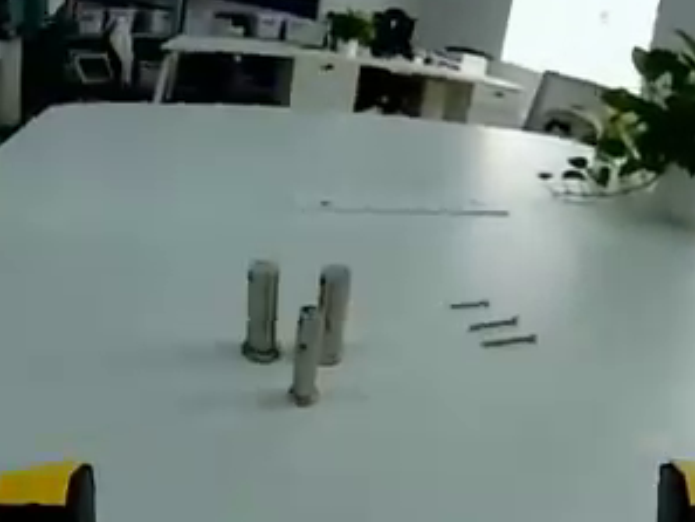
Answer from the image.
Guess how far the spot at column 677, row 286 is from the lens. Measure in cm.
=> 56.5
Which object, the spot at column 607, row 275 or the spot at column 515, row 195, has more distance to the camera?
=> spot at column 515, row 195
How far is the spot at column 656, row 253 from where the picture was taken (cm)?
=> 66.9
